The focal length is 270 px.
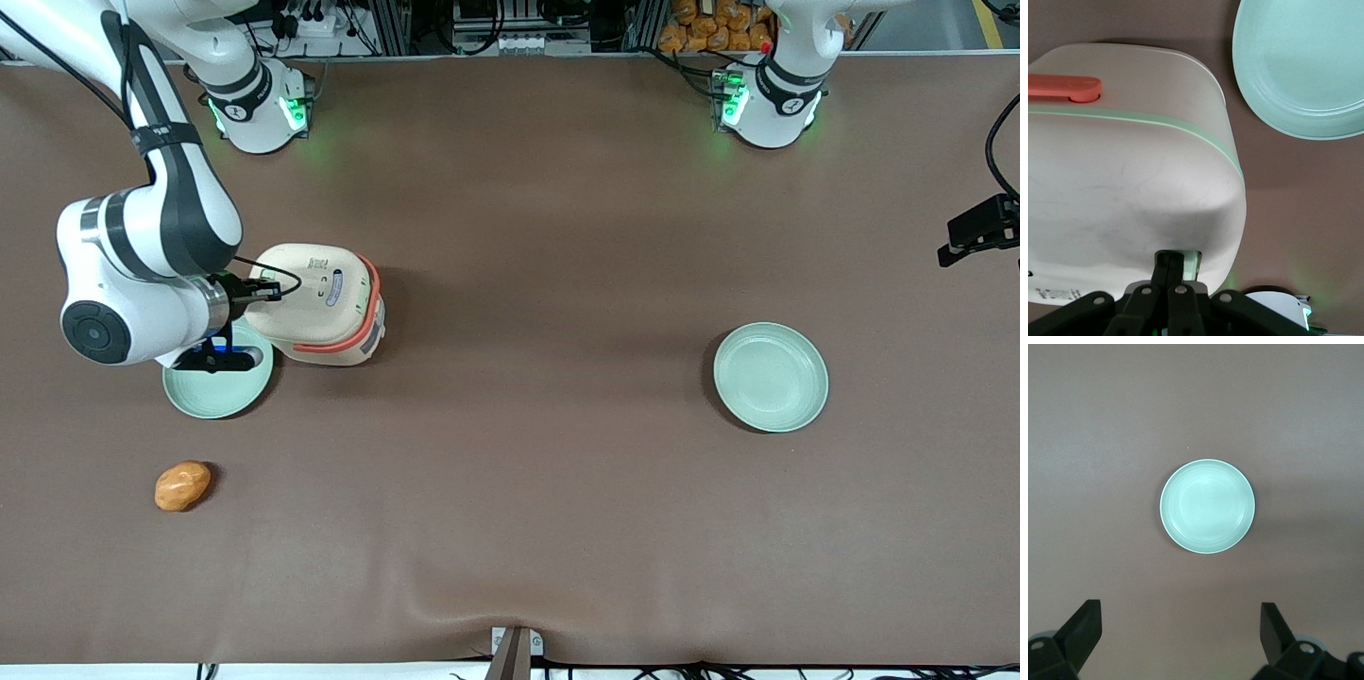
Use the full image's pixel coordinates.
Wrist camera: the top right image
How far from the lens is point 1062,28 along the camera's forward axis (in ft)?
0.81

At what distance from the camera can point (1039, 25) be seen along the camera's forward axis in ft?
0.80

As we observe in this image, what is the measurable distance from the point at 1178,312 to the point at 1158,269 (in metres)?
0.04

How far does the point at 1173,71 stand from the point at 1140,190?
10.8 cm

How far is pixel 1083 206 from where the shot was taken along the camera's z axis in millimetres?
126

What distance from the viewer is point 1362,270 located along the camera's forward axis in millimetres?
499

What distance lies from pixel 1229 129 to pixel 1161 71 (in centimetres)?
6.4

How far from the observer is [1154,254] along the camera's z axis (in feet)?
0.48

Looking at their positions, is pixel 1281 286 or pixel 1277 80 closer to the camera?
pixel 1277 80

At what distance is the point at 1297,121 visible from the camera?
28.7 centimetres

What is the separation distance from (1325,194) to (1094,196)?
13.41 inches

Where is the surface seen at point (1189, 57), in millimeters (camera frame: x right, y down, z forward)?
(-6, -97, 238)

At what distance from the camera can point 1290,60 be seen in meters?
0.26

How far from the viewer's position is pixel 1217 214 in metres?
0.13

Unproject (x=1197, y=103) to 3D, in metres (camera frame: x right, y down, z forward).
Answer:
(0.001, -0.038, 0.162)

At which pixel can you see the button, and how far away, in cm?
[1192,261], 14.9 cm

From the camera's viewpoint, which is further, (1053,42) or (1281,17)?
(1053,42)

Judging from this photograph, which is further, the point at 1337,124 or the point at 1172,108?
the point at 1337,124
